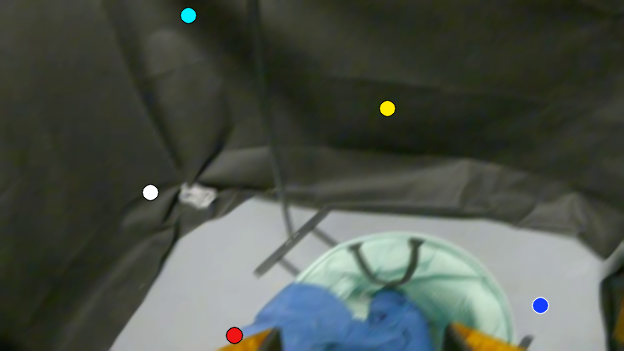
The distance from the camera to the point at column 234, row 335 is 68.8 cm.
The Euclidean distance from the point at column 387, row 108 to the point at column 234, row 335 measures 70.5 cm.
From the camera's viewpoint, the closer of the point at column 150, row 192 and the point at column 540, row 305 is the point at column 540, row 305.
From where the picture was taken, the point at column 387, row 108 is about 65.4 cm away.
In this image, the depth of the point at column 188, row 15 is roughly 57.3 cm.
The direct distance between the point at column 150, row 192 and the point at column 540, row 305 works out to 112.5 cm.
